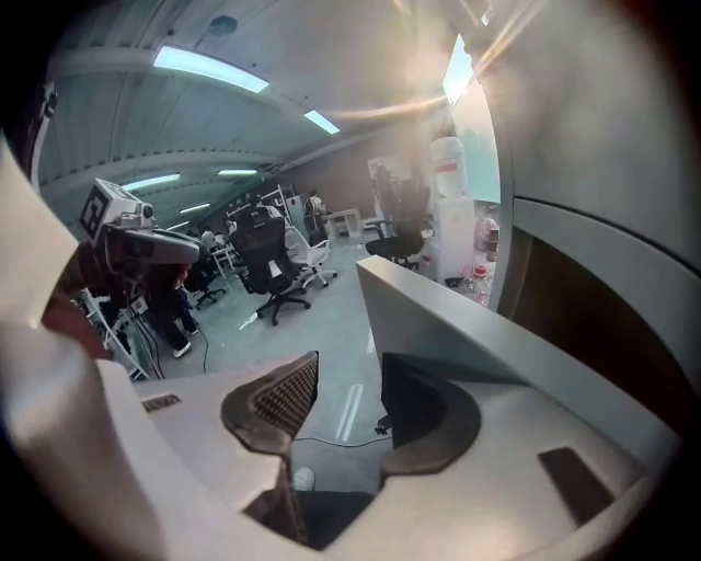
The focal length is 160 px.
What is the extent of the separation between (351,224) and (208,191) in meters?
4.533

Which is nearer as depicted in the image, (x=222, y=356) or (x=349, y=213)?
(x=222, y=356)

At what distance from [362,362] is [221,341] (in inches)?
64.47

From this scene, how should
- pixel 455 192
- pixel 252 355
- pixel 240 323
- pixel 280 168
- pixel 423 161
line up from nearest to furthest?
pixel 455 192 → pixel 252 355 → pixel 240 323 → pixel 423 161 → pixel 280 168

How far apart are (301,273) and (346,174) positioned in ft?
9.851

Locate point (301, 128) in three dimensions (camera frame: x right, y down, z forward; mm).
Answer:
(-1014, -3109, 2780)

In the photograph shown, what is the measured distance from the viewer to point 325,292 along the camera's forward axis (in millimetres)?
2061

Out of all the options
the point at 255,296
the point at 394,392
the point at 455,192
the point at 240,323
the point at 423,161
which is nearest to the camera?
the point at 394,392

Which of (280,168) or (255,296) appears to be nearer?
(255,296)

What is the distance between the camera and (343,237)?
184.62 inches

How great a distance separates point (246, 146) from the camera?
2736 millimetres

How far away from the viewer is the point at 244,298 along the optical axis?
96.19 inches

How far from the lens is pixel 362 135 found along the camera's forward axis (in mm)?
3319

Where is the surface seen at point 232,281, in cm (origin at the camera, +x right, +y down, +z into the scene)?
(-281.9, 16.1, 352.1)

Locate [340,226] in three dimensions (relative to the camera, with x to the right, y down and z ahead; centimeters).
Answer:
(-27.1, -140.8, 471.7)

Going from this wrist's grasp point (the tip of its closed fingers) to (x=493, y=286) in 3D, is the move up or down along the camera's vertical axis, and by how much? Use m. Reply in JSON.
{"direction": "up", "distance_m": 0.036}

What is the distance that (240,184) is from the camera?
441.2cm

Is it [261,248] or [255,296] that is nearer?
[261,248]

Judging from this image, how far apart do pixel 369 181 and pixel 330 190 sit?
3.654 ft

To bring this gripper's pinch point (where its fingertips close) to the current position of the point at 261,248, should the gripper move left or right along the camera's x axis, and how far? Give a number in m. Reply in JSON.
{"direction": "left", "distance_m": 0.792}

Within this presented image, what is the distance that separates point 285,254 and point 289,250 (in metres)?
0.384

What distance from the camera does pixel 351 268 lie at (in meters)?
2.538

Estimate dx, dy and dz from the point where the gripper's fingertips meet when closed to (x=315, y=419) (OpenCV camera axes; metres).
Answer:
(-0.184, 0.776, 0.653)

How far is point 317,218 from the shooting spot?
403.8cm

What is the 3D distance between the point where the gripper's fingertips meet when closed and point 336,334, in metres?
1.341

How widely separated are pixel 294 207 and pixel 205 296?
3.206m

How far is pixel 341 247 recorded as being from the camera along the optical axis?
3824mm
